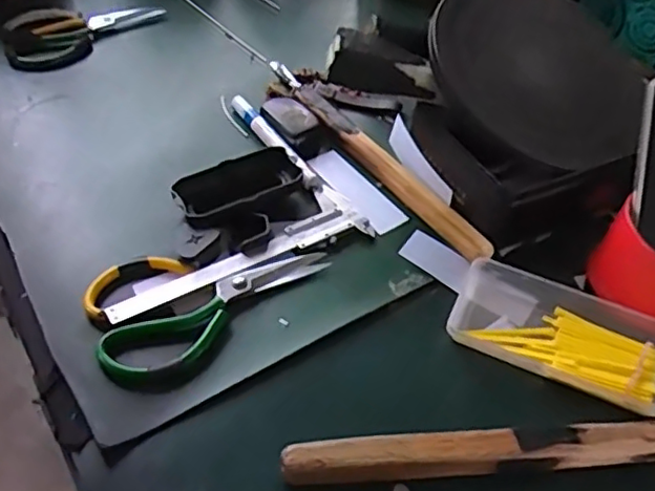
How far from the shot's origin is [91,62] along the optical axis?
0.744 m

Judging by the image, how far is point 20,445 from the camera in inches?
49.94

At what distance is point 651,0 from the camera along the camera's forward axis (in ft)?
2.391

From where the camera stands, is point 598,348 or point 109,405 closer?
point 109,405

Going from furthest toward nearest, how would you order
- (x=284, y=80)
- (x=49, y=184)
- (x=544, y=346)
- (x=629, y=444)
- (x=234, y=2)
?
1. (x=234, y=2)
2. (x=284, y=80)
3. (x=49, y=184)
4. (x=544, y=346)
5. (x=629, y=444)

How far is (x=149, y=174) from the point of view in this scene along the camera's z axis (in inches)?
24.78

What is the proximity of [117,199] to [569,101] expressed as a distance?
41.1 cm

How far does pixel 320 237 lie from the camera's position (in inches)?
21.50

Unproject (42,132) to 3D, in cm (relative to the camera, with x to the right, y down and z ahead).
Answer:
(-30.1, -11.9, 65.9)

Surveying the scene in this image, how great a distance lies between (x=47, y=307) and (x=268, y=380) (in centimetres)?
18.9

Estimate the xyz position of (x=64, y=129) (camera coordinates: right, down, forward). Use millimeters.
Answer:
(-283, -124, 673)

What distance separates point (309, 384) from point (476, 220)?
202 millimetres

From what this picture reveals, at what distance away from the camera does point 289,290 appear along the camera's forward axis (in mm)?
514

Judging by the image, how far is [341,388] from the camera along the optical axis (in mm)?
460

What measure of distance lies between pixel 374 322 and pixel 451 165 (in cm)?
15.7

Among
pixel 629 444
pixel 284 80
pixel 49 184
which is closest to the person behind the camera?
pixel 629 444

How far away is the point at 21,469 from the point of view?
4.072 ft

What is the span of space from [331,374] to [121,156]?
0.346 m

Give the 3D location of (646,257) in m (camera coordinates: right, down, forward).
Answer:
(0.235, 0.011, 0.505)

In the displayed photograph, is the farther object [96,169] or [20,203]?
[96,169]

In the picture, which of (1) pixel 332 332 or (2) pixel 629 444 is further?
(1) pixel 332 332

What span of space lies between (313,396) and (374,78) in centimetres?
26.5

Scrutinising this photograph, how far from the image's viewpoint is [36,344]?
472 millimetres
